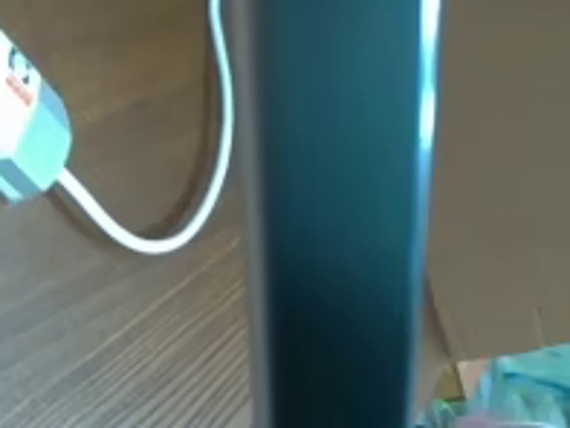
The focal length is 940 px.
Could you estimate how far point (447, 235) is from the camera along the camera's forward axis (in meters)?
0.986

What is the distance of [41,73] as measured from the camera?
556 millimetres

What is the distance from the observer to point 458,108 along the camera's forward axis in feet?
3.015

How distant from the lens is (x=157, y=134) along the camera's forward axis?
64.4 cm

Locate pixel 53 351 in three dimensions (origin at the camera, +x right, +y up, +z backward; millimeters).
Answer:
(-126, -76, -518)

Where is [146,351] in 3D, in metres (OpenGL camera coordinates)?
(-0.086, -0.086, -0.587)

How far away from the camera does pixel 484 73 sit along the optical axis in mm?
894

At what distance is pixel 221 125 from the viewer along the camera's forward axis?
2.353 ft

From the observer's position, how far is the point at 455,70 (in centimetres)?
90.5

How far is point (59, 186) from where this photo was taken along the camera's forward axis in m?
0.548

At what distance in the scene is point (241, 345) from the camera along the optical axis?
2.231ft
